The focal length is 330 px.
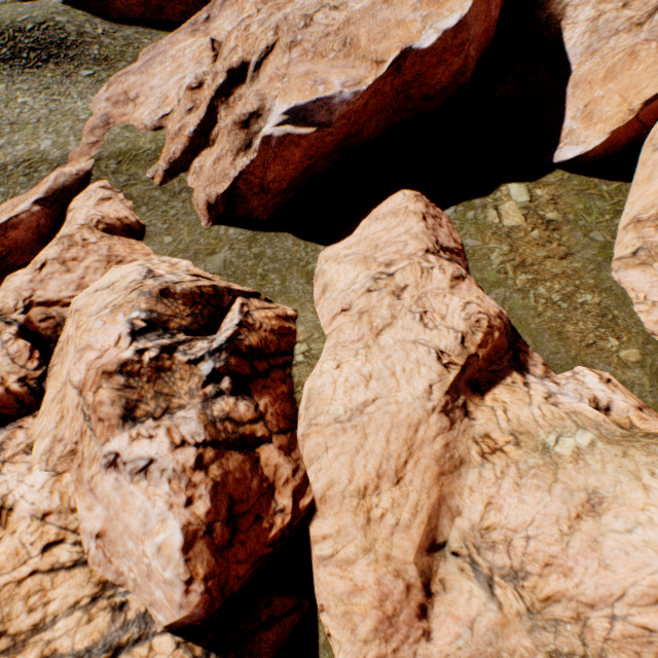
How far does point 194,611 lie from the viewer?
417 inches

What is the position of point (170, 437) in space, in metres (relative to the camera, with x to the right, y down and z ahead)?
(-6.16, 4.21, 12.76)

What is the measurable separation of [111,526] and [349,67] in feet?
104

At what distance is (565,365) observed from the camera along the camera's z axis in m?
17.1

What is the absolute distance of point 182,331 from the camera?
1550 cm

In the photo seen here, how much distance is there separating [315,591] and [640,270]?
23987 mm

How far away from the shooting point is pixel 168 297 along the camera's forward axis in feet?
52.2

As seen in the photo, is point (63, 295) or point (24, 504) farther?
point (63, 295)

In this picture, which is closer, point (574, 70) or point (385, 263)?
point (385, 263)

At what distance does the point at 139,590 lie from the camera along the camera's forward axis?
490 inches

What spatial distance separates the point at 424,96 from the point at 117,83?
106 feet

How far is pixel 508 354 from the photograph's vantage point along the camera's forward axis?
16.0m

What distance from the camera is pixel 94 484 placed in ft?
45.1

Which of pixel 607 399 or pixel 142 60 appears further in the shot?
pixel 142 60

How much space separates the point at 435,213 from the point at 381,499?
60.1 feet

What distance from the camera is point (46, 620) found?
11289 mm

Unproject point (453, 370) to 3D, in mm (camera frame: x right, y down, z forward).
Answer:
(5615, 1872, 14789)

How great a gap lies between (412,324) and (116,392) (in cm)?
1339

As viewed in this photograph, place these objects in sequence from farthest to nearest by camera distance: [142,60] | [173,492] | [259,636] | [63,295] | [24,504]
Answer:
[142,60]
[63,295]
[24,504]
[259,636]
[173,492]

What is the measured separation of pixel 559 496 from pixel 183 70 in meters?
44.5

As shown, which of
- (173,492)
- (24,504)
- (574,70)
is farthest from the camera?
(574,70)

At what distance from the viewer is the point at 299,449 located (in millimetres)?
14656

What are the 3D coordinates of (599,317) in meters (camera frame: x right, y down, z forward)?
(15.31, -0.67, 18.59)
